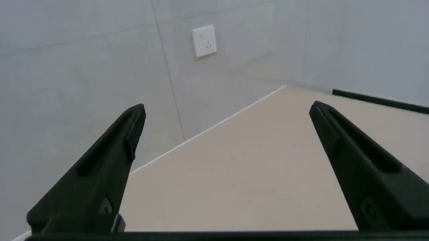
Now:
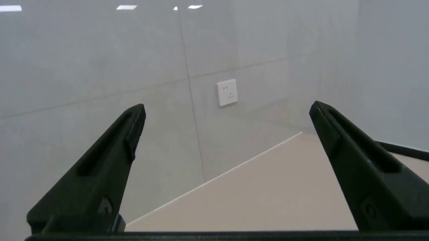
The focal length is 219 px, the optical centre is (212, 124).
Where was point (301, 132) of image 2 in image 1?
[286, 85]
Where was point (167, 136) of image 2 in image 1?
[137, 94]
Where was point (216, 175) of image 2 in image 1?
[196, 133]
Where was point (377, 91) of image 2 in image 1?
[365, 40]
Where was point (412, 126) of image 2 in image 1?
[396, 77]
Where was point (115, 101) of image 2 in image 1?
[66, 51]
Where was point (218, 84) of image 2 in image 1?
[194, 31]
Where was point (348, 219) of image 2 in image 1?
[330, 171]
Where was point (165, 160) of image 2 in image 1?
hidden
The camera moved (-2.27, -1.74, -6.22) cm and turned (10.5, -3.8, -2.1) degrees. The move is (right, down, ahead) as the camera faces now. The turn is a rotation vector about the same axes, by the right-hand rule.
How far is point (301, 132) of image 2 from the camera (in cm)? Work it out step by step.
In image 1: (286, 85)
Lens distortion: small
Corrected for the turn = (286, 85) rotated by (-10.5, 3.8, 2.1) degrees = (302, 128)
Parallax in y = 128 - 132 = -4 px, too small to triangulate
Depth ≈ 109.5 cm
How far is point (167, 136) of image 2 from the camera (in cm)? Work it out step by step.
In image 1: (137, 94)
Lens distortion: small
Corrected for the turn = (137, 94) rotated by (-10.5, 3.8, 2.1) degrees = (154, 132)
Parallax in x = 154 - 167 = -13 px
Pixels from centre = 154 - 212 = -58 px
Depth = (focal length * move right - pixels from centre * move ahead) / parallax = (219 * (-2.27) - (-58) * (-6.22)) / (-13) = (-497.13 - 360.76) / (-13) = -857.89 / (-13) = 66.0 cm
